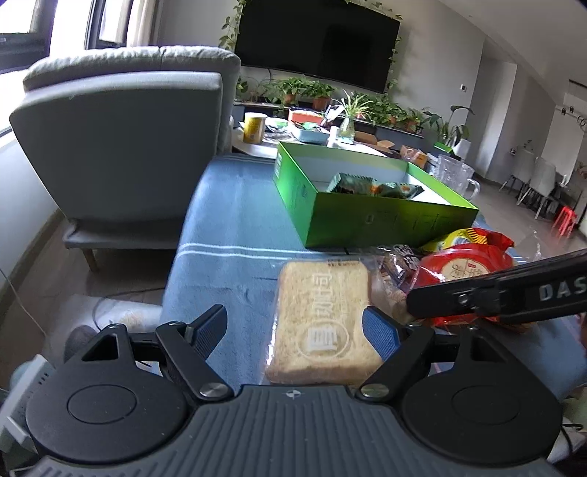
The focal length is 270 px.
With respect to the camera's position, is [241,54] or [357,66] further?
[357,66]

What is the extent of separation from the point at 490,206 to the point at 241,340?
3.461 m

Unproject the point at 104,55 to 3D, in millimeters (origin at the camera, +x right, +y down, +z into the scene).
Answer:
(-423, -424, 389)

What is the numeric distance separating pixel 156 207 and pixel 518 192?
5.234 m

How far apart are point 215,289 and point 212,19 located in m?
2.629

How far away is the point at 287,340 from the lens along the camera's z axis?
0.553ft

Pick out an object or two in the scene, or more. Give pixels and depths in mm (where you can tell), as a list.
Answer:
- green box (367, 217): 301 mm
- clear-wrapped noodle block (323, 323)
- blue cloth (235, 228): 315 mm
- red bag (466, 272)

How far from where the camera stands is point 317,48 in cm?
212.2

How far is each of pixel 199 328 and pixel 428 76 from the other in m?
3.522

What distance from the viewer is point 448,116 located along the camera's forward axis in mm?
2827

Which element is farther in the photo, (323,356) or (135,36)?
(135,36)

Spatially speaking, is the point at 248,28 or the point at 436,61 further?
the point at 436,61

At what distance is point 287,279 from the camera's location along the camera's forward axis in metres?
0.215

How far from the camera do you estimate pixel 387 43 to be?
216.4 cm

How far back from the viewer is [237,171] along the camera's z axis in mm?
465

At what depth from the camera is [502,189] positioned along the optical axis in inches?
140.54

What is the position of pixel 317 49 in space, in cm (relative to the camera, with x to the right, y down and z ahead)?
(23.3, -185.8, 212.6)

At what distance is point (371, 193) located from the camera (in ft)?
0.964
